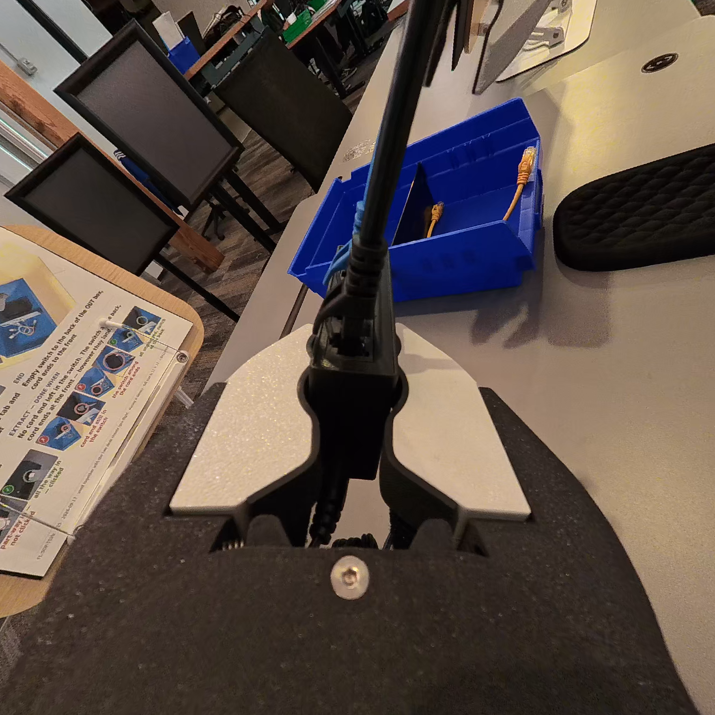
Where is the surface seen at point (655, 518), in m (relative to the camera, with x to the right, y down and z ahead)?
(0.194, 0.104, 0.218)

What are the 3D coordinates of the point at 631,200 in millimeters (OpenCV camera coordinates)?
(272, -157, 322)

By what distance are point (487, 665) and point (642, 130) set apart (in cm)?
55.8

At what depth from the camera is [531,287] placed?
1.161ft

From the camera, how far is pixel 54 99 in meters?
3.602

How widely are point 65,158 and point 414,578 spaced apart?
118.8cm

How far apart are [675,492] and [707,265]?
0.195m

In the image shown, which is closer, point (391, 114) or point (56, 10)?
point (391, 114)

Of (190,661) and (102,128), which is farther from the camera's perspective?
(102,128)

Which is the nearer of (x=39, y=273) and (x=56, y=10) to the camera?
(x=39, y=273)

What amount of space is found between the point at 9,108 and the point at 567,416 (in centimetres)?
335.2

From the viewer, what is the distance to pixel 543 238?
1.245 ft

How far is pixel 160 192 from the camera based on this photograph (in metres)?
3.067

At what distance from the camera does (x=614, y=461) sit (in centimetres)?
24.3

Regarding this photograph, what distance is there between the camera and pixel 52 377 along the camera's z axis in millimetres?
333

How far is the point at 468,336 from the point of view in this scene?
0.363m

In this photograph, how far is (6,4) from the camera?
3.333m

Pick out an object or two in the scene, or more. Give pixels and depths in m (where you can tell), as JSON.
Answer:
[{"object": "black switch", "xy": [350, 384], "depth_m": 0.089}, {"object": "blue cord", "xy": [358, 220]}, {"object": "divider", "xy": [416, 209], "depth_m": 0.450}, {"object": "blue bin", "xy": [462, 262], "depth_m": 0.345}, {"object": "black cord", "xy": [390, 161]}]
